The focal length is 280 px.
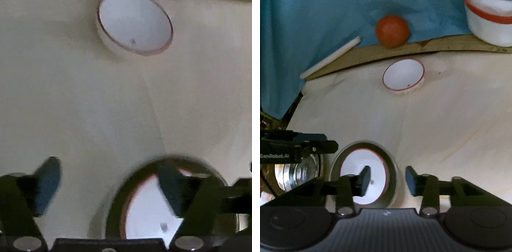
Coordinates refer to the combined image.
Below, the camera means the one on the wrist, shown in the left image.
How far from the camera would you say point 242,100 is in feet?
1.157

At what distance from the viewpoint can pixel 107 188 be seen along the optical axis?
0.257 m

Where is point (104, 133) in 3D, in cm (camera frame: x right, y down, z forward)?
(-2.1, 0.8, 27.3)

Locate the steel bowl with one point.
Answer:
[113, 209]

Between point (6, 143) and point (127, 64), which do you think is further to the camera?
point (127, 64)

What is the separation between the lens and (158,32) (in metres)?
0.321

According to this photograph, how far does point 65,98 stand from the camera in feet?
0.887

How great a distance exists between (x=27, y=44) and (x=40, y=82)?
0.048 metres

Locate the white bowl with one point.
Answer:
(143,213)

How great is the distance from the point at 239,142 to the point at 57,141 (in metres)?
0.222

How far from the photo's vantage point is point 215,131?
0.321 m

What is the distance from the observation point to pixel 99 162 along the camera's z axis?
10.33 inches

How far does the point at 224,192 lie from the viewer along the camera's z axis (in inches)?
3.64

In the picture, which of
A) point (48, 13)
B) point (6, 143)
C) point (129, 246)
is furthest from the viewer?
point (48, 13)

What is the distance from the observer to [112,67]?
29.9 centimetres

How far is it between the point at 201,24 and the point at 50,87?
238 millimetres

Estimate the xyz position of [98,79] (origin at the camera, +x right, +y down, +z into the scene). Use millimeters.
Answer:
(-29, -49, 289)

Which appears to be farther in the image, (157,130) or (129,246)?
(157,130)

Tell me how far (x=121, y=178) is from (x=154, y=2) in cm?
21.4
